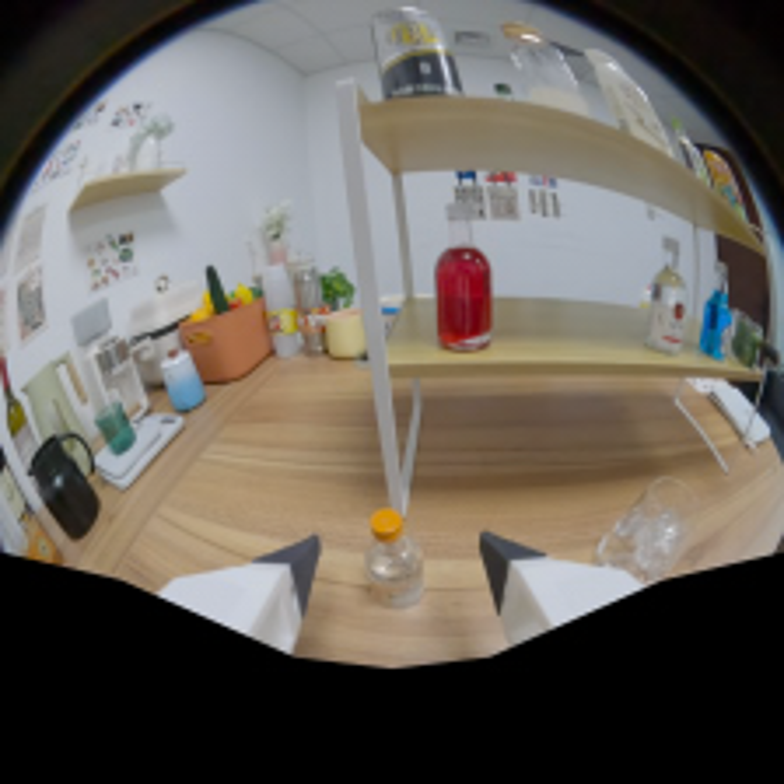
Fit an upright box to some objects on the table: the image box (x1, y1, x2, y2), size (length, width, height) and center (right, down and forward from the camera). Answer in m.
1. clear bottle with orange cap: [364, 508, 424, 609]; [0.035, 0.025, 0.099]; [0.002, 0.119, 0.176] m

